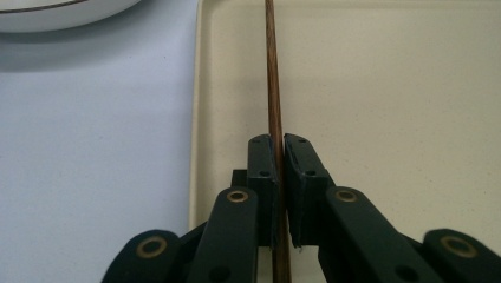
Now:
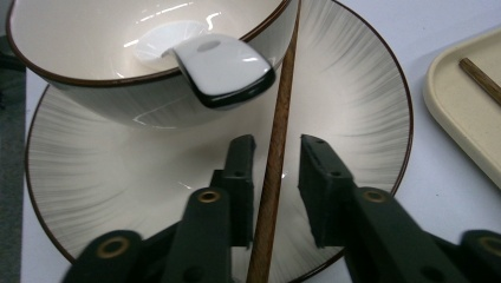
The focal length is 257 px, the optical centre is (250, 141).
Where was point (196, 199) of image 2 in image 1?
on the gripper
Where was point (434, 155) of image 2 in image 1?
[185, 39]
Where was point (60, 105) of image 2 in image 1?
out of view
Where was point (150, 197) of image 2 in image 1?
out of view
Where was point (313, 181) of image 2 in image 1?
on the gripper
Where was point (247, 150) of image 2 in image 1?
on the gripper
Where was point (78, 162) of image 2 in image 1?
out of view
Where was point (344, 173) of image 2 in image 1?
on the gripper
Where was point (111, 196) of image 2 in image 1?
out of view
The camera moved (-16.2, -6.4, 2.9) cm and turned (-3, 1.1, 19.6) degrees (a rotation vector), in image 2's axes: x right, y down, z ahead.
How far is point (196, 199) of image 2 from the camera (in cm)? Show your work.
Match in image 1: it moves with the camera, so can't triangulate
Estimated depth ≈ 6.6 cm
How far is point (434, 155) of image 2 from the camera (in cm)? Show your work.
Match in image 1: (185, 39)
Lens distortion: small
Corrected for the turn = (185, 39) rotated by (3, -1.1, -19.6) degrees = (145, 52)
Shift in x = 145 - 434 = -289 px
Pixels from centre = 145 - 250 = -105 px
Depth = (focal length × move right - pixels from centre × move ahead) / shift = (257 × (-16.2) - (-105) × 2.9) / (-289) = (-4163.4 - (-304.5)) / (-289) = -3858.9 / (-289) = 13.4 cm
